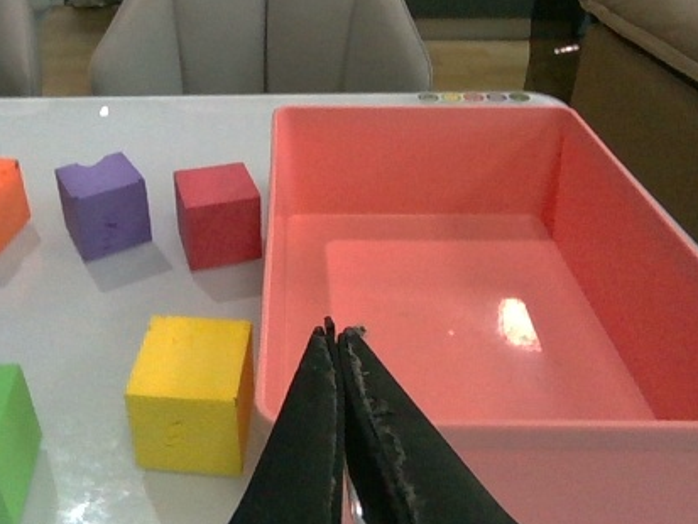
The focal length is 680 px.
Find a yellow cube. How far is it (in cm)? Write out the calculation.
Pixel: (191, 381)
Opposite edges: (183, 470), (195, 318)
Span in the image = √((195 − 183)² + (470 − 318)²) = 152 px
Actual span ≈ 8.4 cm
Distance from the camera = focal length × actual span ÷ span in the image = 680 × 8.4 ÷ 152 = 37.6 cm
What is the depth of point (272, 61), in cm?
106.1
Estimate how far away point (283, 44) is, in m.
1.048
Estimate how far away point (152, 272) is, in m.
0.543
